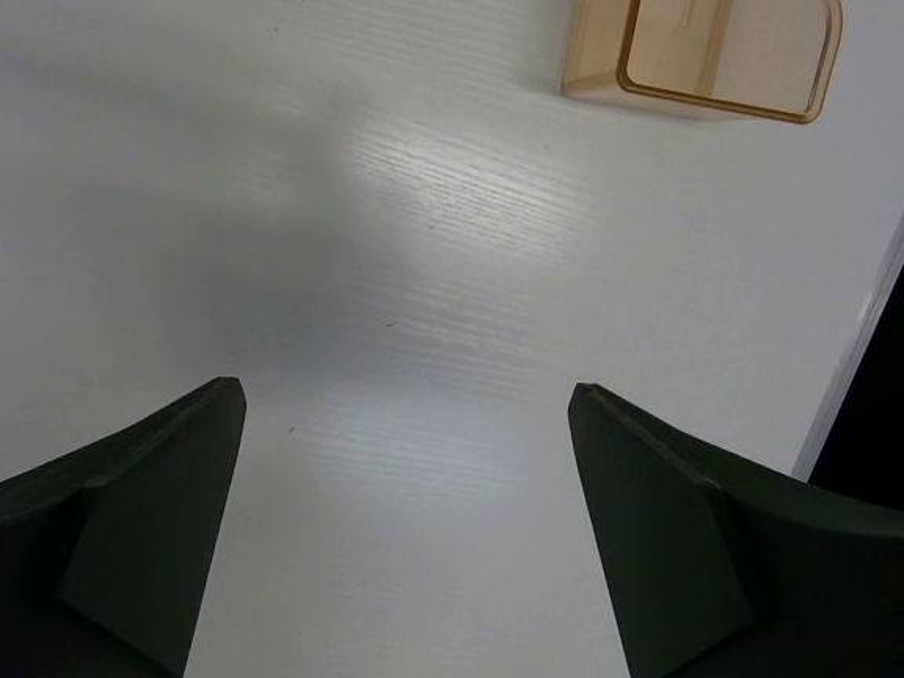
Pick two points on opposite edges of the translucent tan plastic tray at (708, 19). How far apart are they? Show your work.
True size ~ 9.8 cm
Opposite edges: (573, 13), (841, 25)
Size in the image = sqrt((841 - 573)**2 + (25 - 13)**2) = 268 px
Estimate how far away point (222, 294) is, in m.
0.269
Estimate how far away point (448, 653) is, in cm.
33.4
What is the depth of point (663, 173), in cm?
28.4
